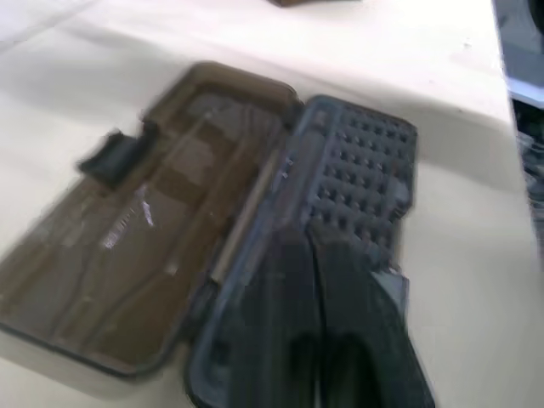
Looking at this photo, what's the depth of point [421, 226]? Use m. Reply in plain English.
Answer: Somewhere near 0.190 m.
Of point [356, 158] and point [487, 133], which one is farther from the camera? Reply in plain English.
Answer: The more distant is point [487, 133].
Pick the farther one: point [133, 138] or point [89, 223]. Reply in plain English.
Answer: I'd go with point [133, 138].
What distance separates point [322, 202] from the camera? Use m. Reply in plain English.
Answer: The camera is 0.167 m from point [322, 202].
